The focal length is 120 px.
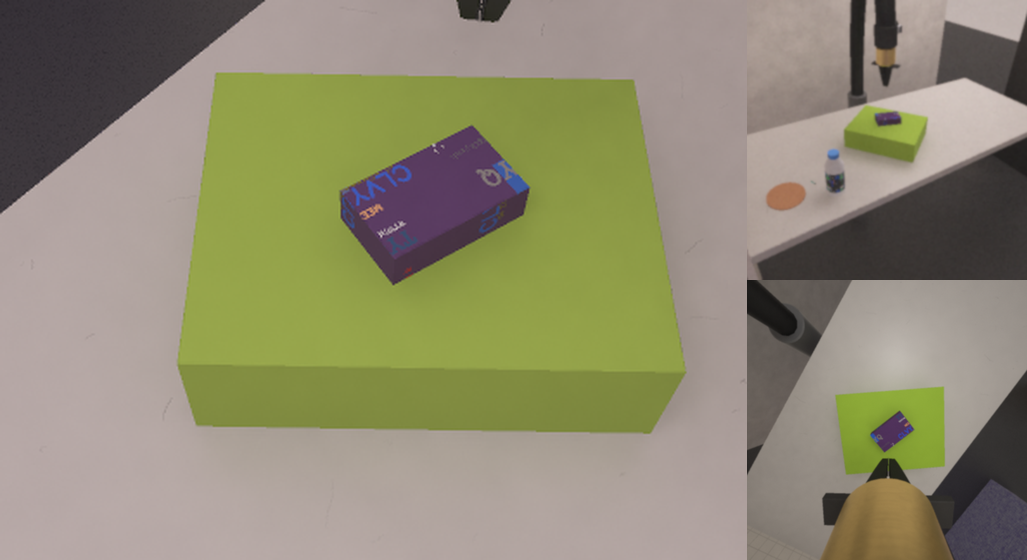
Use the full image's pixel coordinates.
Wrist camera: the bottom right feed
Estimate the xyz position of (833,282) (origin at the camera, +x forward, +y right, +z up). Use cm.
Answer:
(51.6, -22.8, 59.1)

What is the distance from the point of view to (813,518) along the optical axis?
41.2 centimetres

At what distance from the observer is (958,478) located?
4.168 ft

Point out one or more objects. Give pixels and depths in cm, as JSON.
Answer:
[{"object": "box", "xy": [892, 431], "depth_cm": 26.6}]

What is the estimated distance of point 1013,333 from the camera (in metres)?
0.323

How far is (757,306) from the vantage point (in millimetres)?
211

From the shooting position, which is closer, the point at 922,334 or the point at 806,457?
the point at 922,334

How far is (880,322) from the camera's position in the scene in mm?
315

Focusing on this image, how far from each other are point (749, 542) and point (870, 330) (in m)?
0.707

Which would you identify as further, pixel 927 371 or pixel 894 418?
pixel 927 371

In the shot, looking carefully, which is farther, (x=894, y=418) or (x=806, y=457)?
(x=806, y=457)

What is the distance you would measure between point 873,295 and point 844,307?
8.0 cm

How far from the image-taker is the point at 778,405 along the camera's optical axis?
65.7cm

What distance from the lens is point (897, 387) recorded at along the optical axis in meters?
0.344

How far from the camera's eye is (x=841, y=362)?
33.1 cm

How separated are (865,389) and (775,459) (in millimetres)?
341

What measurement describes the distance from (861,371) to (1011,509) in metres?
1.539

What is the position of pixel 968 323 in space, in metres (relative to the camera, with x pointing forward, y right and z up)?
(0.317, 0.216, 0.256)
